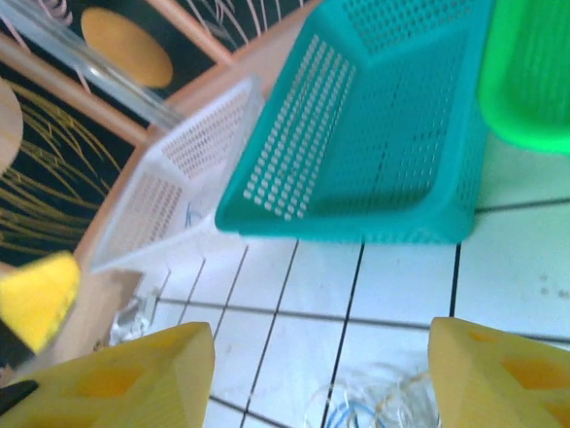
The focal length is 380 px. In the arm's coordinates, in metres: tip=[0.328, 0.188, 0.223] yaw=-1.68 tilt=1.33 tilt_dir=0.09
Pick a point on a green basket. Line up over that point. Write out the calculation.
Green basket: pixel (551, 72)
Spot straight below the gripper: below the picture
Error right in the picture ≈ 0.108 m
Error up in the picture ≈ 0.225 m
Picture right, in the arm's axes = (cos(yaw), sin(yaw)) = (cos(-1.68), sin(-1.68)) = (-0.109, -0.994)
Picture up, in the arm's axes = (-sin(yaw), cos(yaw)) = (0.994, -0.109)
Move = error right · picture right + error up · picture up = 0.108 · (-0.109, -0.994) + 0.225 · (0.994, -0.109) = (0.212, -0.132) m
New position = tip + move = (0.328, 0.188) + (0.212, -0.132) = (0.540, 0.056) m
Distance to move = √(0.212² + (-0.132)²) = 0.250 m
Lined up before moving (within 0.02 m)? 0.250 ≥ 0.02, so no
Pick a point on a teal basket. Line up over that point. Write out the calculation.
Teal basket: pixel (365, 148)
Spot straight below the gripper: below the picture
Error right in the picture ≈ -0.073 m
Error up in the picture ≈ 0.324 m
Picture right, in the arm's axes = (cos(yaw), sin(yaw)) = (cos(-1.68), sin(-1.68)) = (-0.109, -0.994)
Picture up, in the arm's axes = (-sin(yaw), cos(yaw)) = (0.994, -0.109)
Move = error right · picture right + error up · picture up = -0.073 · (-0.109, -0.994) + 0.324 · (0.994, -0.109) = (0.330, 0.037) m
New position = tip + move = (0.328, 0.188) + (0.330, 0.037) = (0.658, 0.225) m
Distance to move = √(0.330² + 0.037²) = 0.332 m
Lined up before moving (within 0.02 m)? 0.332 ≥ 0.02, so no
